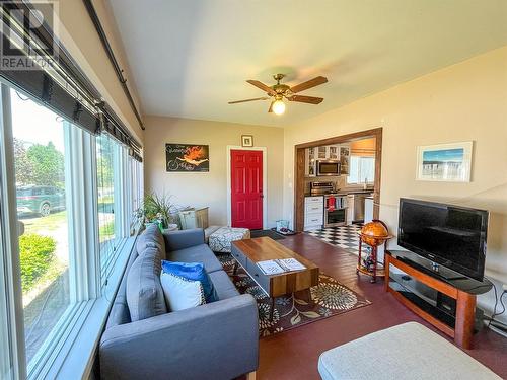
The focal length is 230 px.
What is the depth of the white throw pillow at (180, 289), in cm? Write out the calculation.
Opposite edges: (163, 291), (203, 291)
Actual size ≈ 26.1 cm
Size in pixels = 203 - 163 = 40 px
Distance = focal length · actual size / size in pixels = 230 · 26.1 / 40 = 150.1 cm
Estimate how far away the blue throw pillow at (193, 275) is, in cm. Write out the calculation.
Opposite edges: (162, 261), (217, 299)
Actual size ≈ 46.8 cm
Size in pixels = √((217 - 162)² + (299 - 261)²) = 67 px
Distance = focal length · actual size / size in pixels = 230 · 46.8 / 67 = 160.7 cm
